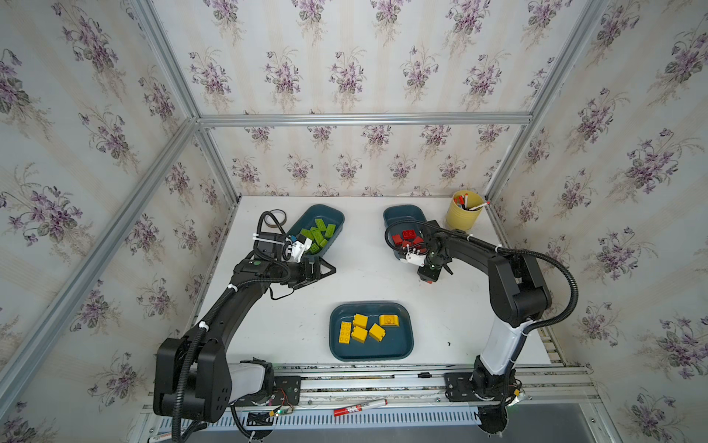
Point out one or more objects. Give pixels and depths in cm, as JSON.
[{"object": "green lego brick", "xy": [319, 222], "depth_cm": 112.2}, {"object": "small yellow lego brick", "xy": [359, 334], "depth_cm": 82.2}, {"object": "long yellow lego brick", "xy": [345, 328], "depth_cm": 84.7}, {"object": "green lego brick upright", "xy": [329, 232], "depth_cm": 109.5}, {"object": "yellow lego brick", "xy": [360, 319], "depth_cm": 85.1}]
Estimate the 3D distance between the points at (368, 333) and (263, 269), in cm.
41.4
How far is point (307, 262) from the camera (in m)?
0.723
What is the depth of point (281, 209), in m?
1.173
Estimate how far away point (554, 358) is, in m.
0.827
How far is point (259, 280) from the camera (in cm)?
56.6
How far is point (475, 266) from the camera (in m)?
0.625
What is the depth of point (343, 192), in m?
1.259
